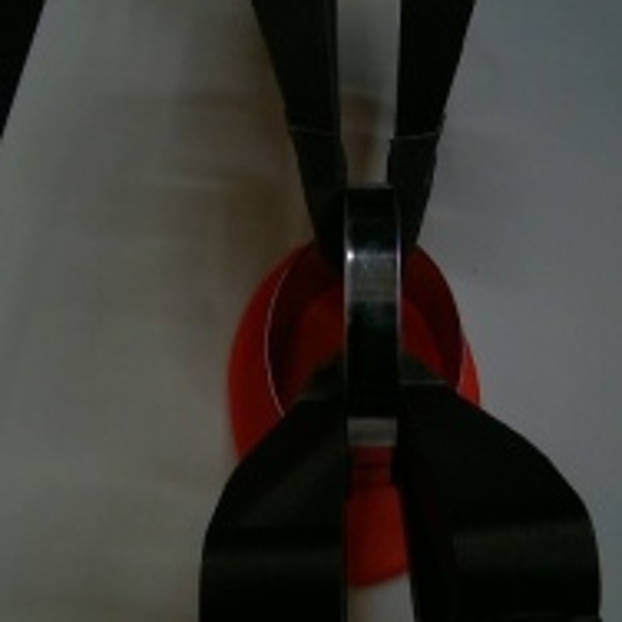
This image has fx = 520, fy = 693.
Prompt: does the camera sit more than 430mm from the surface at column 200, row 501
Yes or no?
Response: No.

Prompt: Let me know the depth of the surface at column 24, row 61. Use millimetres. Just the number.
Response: 228

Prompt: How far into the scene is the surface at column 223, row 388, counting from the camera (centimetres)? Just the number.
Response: 18.3

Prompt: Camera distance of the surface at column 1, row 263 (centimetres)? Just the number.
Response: 20.0

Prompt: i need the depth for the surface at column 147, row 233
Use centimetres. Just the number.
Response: 20.2

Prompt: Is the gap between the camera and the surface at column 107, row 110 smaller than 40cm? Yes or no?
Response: Yes.

